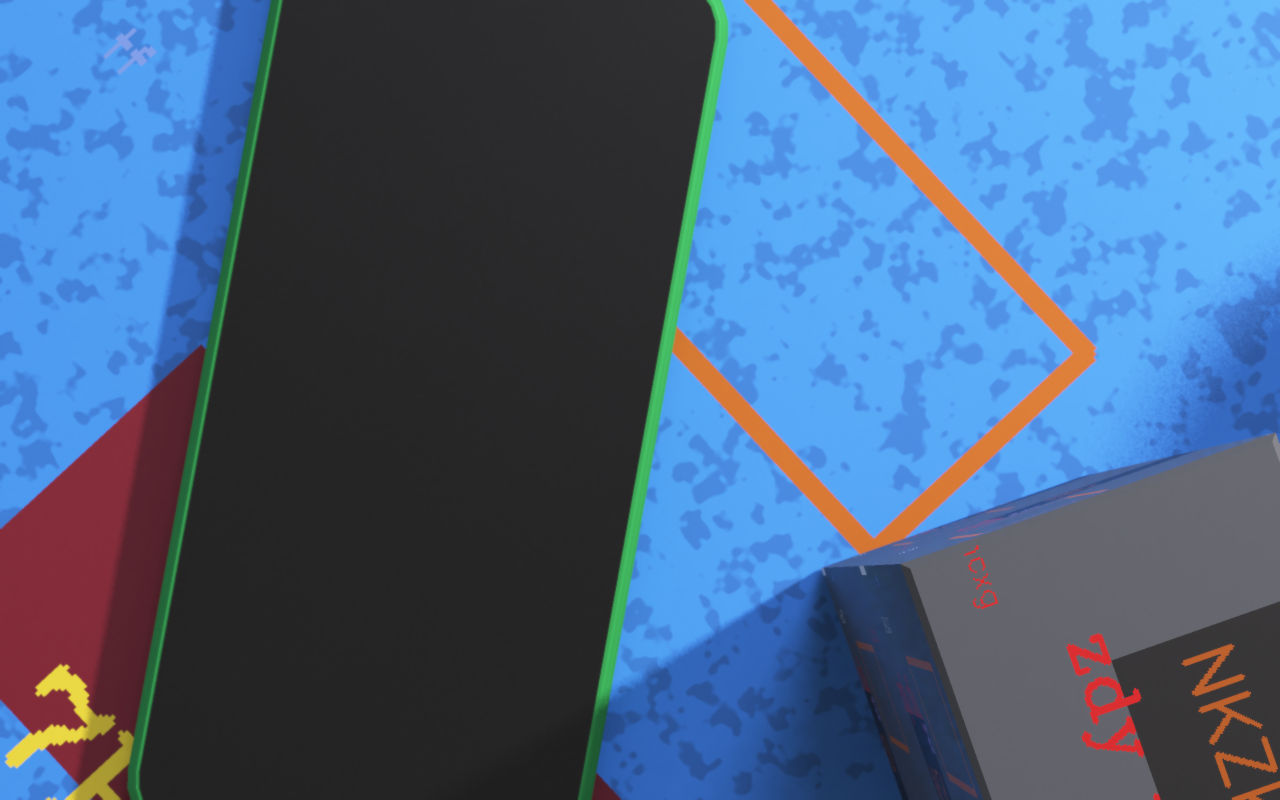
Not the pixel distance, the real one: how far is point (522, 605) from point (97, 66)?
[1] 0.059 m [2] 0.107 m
2
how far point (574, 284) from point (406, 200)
0.029 m
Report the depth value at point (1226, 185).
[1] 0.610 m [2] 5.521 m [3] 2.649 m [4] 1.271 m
1
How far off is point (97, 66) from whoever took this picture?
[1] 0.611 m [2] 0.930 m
1
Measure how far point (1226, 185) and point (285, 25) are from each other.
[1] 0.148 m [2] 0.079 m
1
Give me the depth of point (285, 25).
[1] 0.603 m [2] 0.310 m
1
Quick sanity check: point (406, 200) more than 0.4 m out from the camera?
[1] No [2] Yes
2
